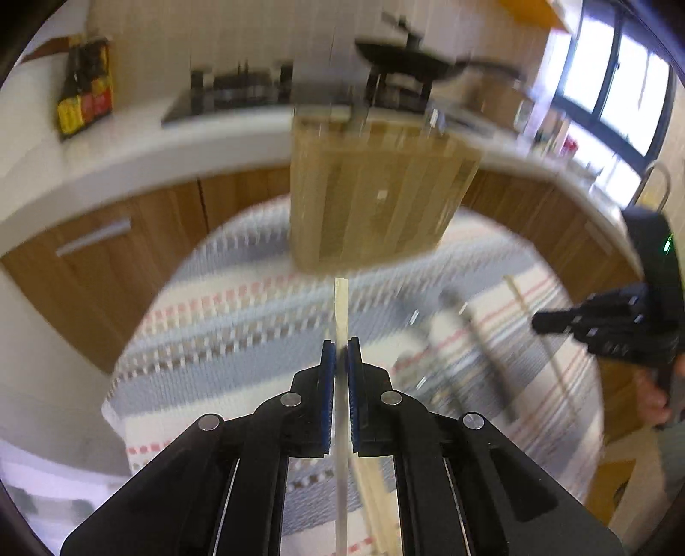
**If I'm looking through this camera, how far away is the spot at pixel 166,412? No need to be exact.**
around 16 centimeters

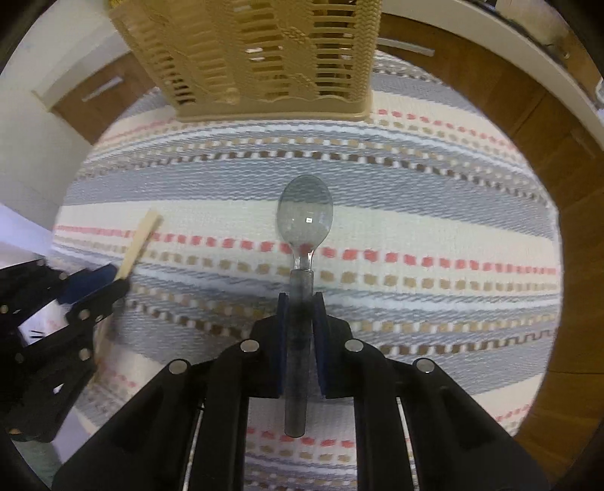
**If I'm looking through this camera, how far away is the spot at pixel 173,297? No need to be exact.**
around 14 centimeters

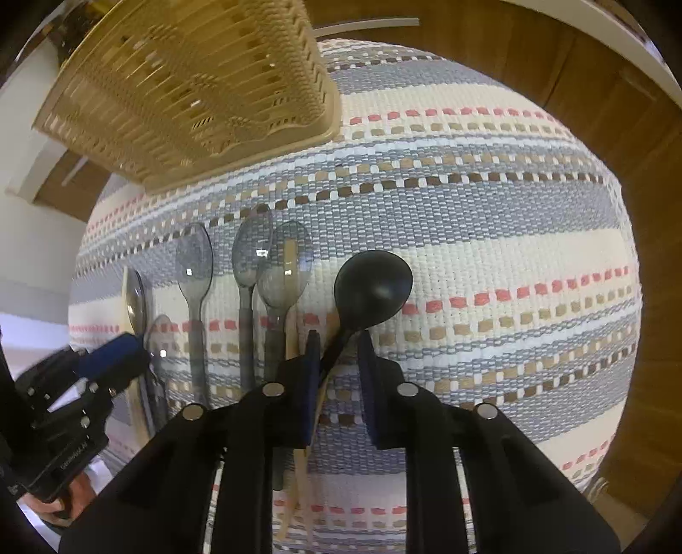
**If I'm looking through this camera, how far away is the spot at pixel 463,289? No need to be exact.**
around 13 centimeters

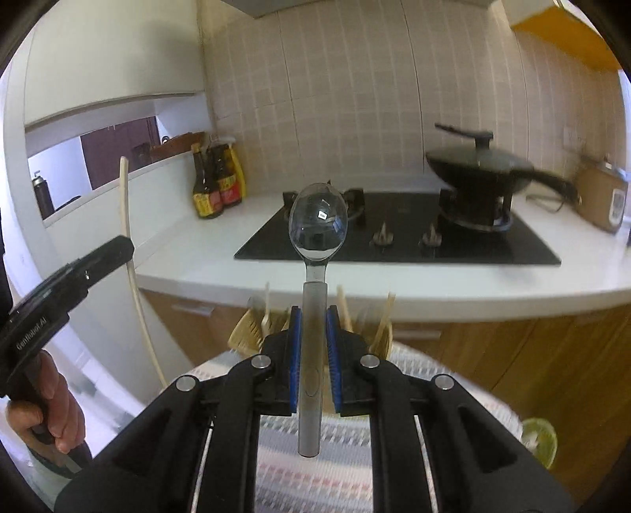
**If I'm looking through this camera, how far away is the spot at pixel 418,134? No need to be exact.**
around 71 centimeters

